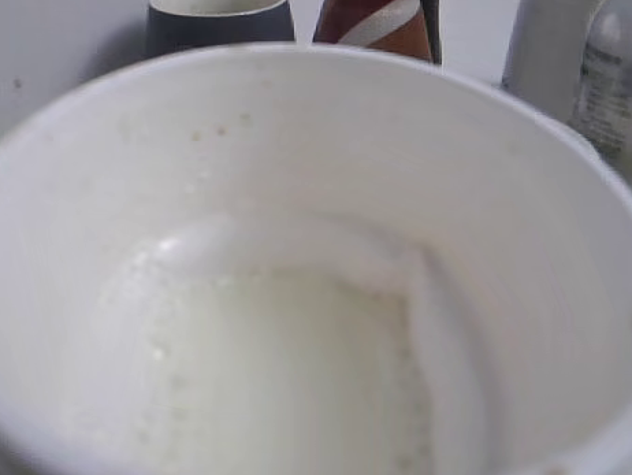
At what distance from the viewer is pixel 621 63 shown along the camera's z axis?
0.820ft

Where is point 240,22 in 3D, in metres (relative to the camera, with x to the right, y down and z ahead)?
(-0.038, -0.107, 0.328)

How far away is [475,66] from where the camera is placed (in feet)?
1.656

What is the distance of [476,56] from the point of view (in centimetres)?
52.4

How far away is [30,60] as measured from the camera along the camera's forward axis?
355 millimetres

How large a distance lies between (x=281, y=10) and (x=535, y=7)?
0.149 metres

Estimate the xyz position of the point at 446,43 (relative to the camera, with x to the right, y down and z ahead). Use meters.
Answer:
(0.108, -0.161, 0.556)

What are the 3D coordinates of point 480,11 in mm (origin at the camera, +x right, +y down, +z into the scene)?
(157, -216, 642)

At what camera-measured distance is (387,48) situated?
10.31 inches

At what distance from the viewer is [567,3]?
0.366 metres

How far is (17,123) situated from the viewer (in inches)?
14.19

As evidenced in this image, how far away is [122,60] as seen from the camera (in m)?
0.406

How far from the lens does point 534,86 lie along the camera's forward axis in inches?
15.56
